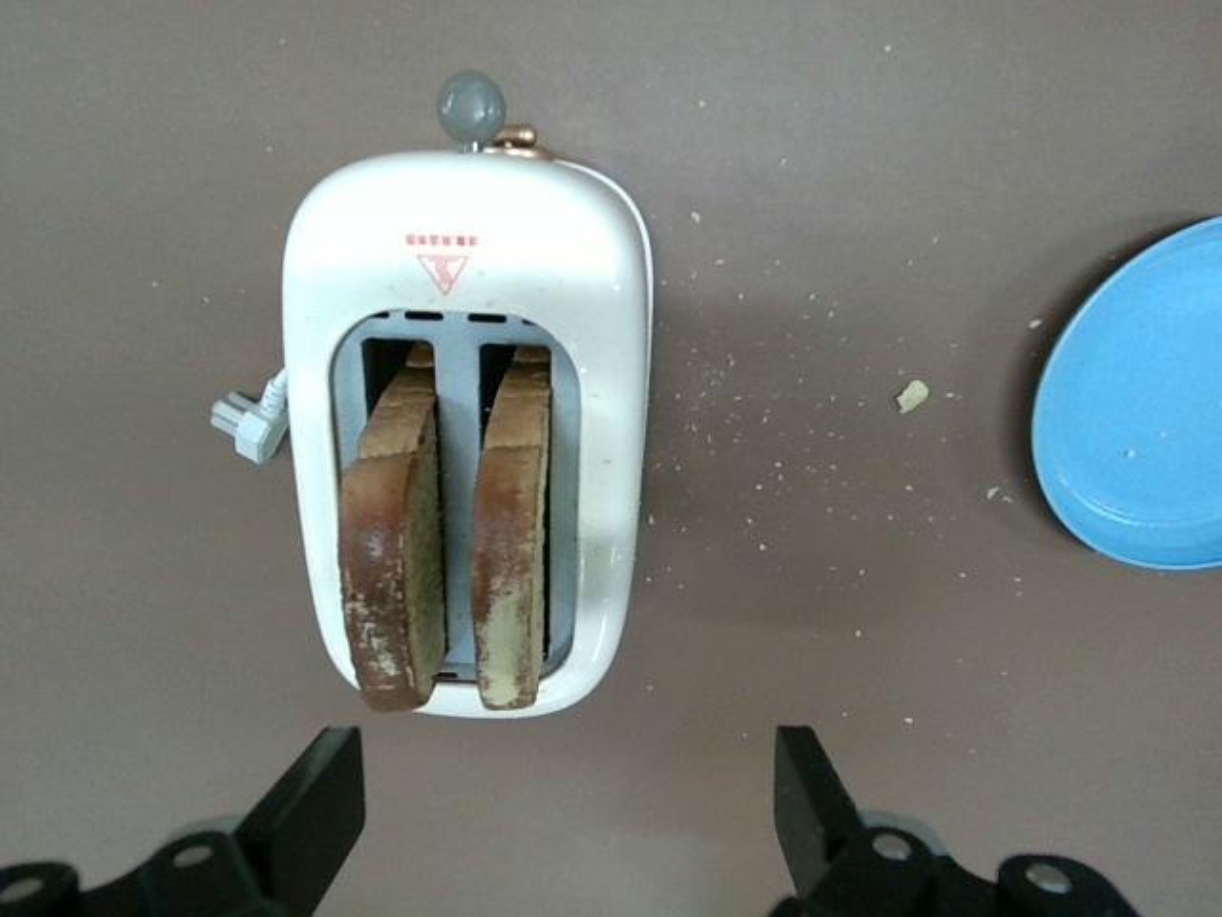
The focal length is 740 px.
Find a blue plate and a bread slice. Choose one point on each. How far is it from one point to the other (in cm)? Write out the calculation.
Blue plate: pixel (1127, 428), depth ≈ 41.8 cm
Bread slice: pixel (510, 482), depth ≈ 21.7 cm
Offset across the image ≈ 32.3 cm
Depth offset = 41.8 − 21.7 = 20.1 cm
Straight-line distance = √(offset across the image² + depth offset²) = √(32.3² + 20.1²) = 38.0 cm
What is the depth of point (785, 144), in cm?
37.9
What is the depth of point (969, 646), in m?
0.477
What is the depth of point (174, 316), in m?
0.419
